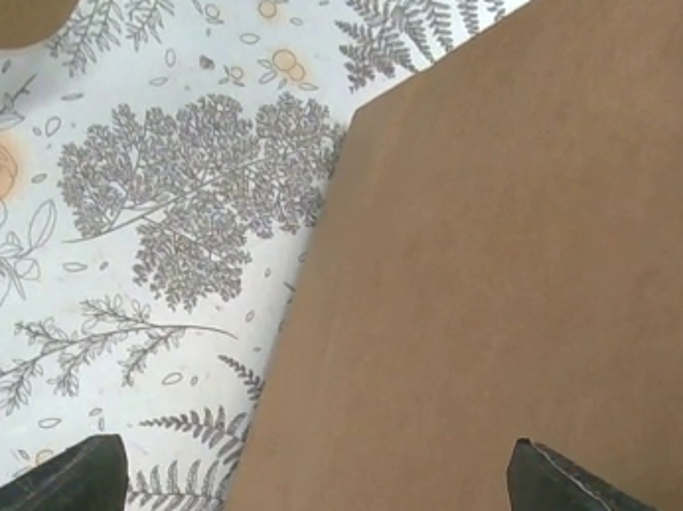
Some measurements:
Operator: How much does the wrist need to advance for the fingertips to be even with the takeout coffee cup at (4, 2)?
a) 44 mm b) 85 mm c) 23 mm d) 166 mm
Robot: d
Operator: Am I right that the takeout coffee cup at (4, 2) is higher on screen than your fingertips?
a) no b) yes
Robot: b
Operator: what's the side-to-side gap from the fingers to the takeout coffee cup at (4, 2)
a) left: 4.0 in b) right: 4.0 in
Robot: a
